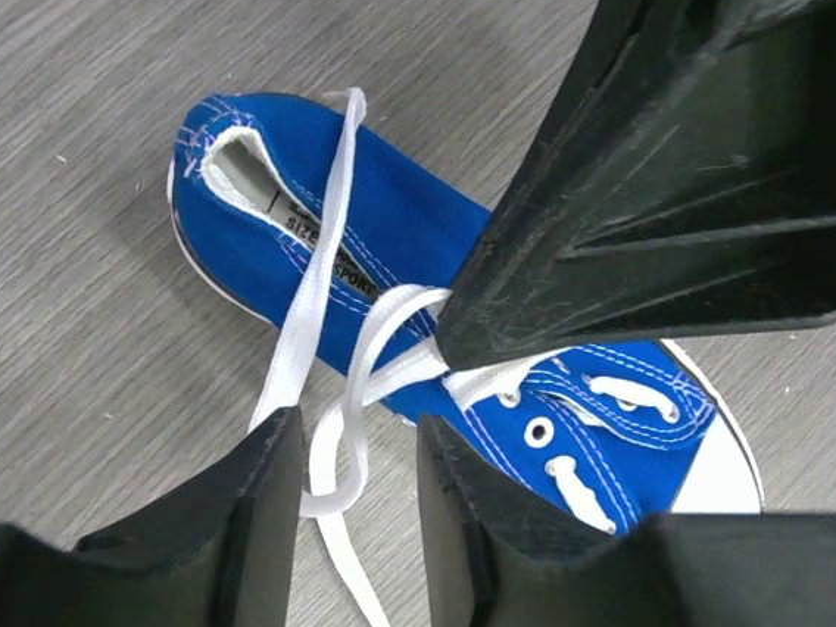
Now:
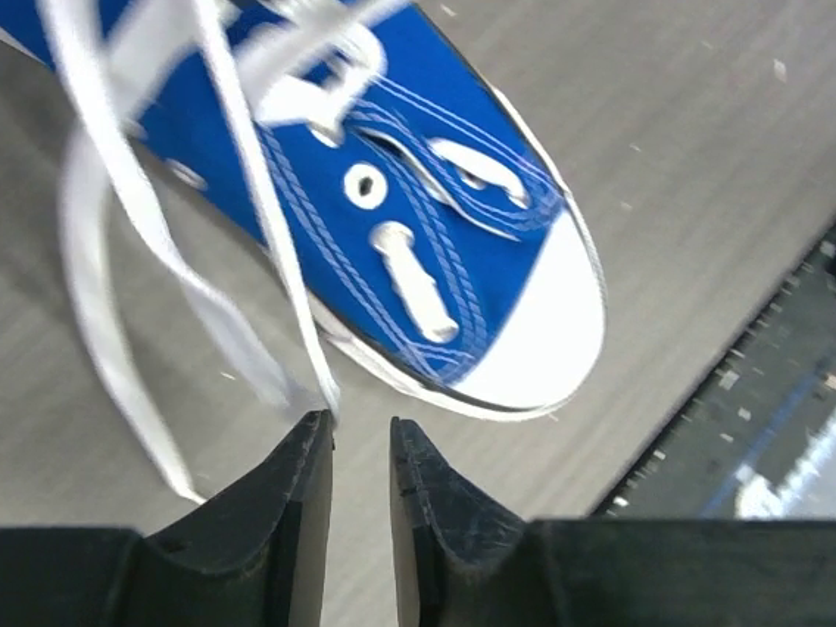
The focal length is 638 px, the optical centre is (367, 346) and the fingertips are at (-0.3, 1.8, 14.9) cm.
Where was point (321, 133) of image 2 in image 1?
[505, 398]
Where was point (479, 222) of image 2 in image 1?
[631, 439]
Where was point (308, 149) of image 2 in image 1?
[496, 412]
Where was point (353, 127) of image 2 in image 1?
[528, 389]
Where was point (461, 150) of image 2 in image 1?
[616, 382]
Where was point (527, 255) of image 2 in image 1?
[680, 463]
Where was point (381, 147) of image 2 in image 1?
[550, 398]
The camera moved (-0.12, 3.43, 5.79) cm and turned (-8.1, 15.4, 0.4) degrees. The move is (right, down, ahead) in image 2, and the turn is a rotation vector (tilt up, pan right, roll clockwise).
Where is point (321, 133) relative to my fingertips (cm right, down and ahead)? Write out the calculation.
Match in image 1: (505, 398)
Lens distortion: small
With the camera's turn undone = (505, 398) rotated by (8.1, -15.4, -0.4) degrees = (331, 307)
Parallax in y = 307 - 133 = 174 px
Pixels from centre = 307 - 346 = -39 px
Depth = (focal length * move down - pixels from centre * move ahead) / parallax = (638 * 3.43 - (-39) * 5.79) / 174 = (2188.34 - (-225.81)) / 174 = 2414.15 / 174 = 13.9 cm
Right of the camera = (x - centre x) * depth / focal length = (321 - 367) * 13.9 / 638 = -1.0 cm
Down from the camera = (y - centre y) * depth / focal length = (133 - 346) * 13.9 / 638 = -4.6 cm
From the fingertips = (right, down, depth) - fingertips = (-1.0, -4.6, 13.9) - (-0.3, 1.8, 14.9) = (-0.7, -6.4, -1.0) cm
Between the fingers? no
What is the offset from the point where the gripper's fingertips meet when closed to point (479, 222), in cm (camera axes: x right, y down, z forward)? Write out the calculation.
Match in image 1: (631, 439)
Lens distortion: small
With the camera's turn undone = (631, 439) rotated by (8.1, -15.4, -0.4) degrees = (445, 343)
Parallax in y = 343 - 222 = 121 px
Pixels from centre = 343 - 346 = -3 px
Depth = (focal length * move down - pixels from centre * move ahead) / parallax = (638 * 3.43 - (-3) * 5.79) / 121 = (2188.34 - (-17.37)) / 121 = 2205.71 / 121 = 18.2 cm
Right of the camera = (x - centre x) * depth / focal length = (479 - 367) * 18.2 / 638 = 3.2 cm
Down from the camera = (y - centre y) * depth / focal length = (222 - 346) * 18.2 / 638 = -3.5 cm
From the fingertips = (right, down, depth) - fingertips = (3.2, -3.5, 18.2) - (-0.3, 1.8, 14.9) = (3.5, -5.3, 3.3) cm
Between the fingers? no
